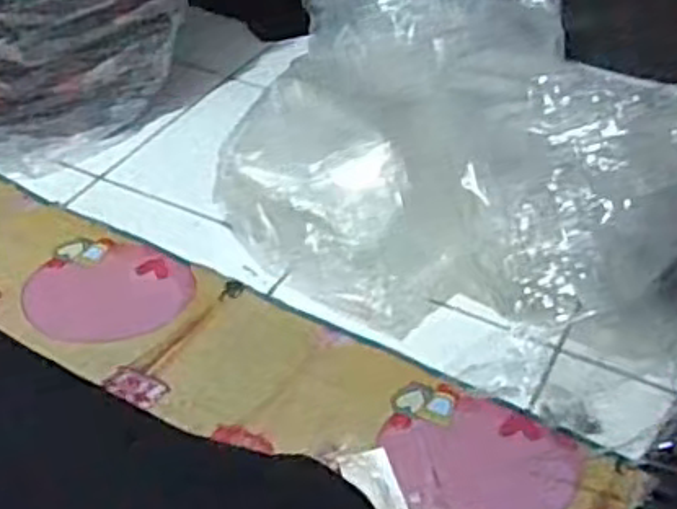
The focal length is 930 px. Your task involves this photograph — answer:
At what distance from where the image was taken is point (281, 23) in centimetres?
170.1

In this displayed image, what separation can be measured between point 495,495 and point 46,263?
0.550 m

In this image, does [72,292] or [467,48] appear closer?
[72,292]

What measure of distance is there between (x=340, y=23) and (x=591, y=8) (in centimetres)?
38.9

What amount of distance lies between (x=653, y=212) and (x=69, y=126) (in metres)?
0.737

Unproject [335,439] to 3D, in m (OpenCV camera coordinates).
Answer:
(-0.004, 0.172, 0.876)

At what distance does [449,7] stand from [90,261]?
2.095 feet

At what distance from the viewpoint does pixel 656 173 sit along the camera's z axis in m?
0.973

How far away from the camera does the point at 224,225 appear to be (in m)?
1.121

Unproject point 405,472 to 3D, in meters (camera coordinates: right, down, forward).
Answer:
(0.060, 0.198, 0.863)

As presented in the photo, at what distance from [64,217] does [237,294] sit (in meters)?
0.246

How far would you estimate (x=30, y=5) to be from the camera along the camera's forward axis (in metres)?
1.132

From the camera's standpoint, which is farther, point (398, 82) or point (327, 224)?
point (398, 82)

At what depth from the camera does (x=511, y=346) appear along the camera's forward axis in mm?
984

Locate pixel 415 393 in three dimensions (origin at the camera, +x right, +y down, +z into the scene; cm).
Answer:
(7.4, 13.6, 92.1)

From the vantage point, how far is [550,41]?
1.318 metres

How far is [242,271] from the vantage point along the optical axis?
1069mm

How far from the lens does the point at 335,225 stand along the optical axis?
1016mm

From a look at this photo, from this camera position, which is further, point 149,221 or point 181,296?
point 149,221

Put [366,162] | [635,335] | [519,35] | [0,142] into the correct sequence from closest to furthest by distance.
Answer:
[635,335]
[366,162]
[0,142]
[519,35]

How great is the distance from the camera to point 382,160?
3.466 ft

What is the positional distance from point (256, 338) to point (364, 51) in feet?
1.733

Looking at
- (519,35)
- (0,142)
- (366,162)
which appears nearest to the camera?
(366,162)
